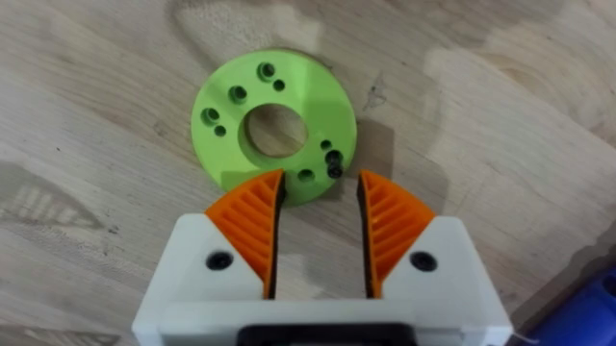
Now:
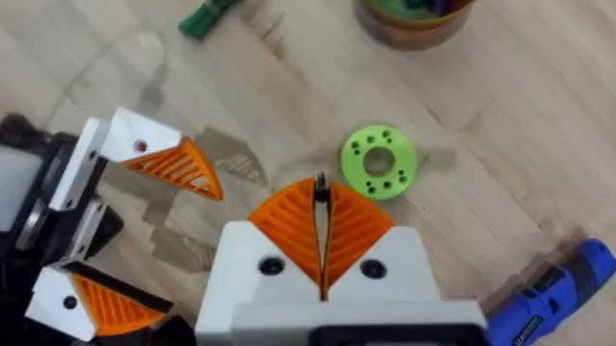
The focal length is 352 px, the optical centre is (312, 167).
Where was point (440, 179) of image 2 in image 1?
[415, 125]
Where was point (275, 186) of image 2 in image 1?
[117, 223]
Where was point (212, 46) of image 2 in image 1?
out of view
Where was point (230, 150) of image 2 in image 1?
[3, 186]
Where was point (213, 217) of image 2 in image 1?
[49, 292]
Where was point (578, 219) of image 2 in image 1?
out of view
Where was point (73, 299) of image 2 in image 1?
out of view
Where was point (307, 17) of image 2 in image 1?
out of view
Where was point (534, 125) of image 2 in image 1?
out of view
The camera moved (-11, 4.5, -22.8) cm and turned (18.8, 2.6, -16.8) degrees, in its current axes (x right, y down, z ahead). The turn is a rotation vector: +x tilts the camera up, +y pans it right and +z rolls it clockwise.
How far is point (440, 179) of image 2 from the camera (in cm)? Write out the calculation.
In image 1: (415, 125)
Lens distortion: small
Corrected for the turn = (415, 125) rotated by (-18.8, -2.6, 16.8) degrees = (391, 270)
Disparity in y = 270 − 179 = 91 px
Pixels from centre = 270 − 167 = 103 px
Depth = (focal length × move down − pixels from centre × move ahead) / disparity = (352 × 4.5 − 103 × (-22.8)) / 91 = (1584 − (-2348.4)) / 91 = 3932.4 / 91 = 43.2 cm
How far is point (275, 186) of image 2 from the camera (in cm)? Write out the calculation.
In image 1: (117, 223)
Lens distortion: small
Corrected for the turn = (117, 223) rotated by (-18.8, -2.6, 16.8) degrees = (51, 282)
Disparity in x = 51 − 275 = -224 px
Pixels from centre = 51 − 312 = -261 px
Depth = (focal length × move right − pixels from centre × move ahead) / disparity = (352 × (-11) − (-261) × (-22.8)) / (-224) = (-3872 − 5950.8) / (-224) = -9822.8 / (-224) = 43.9 cm
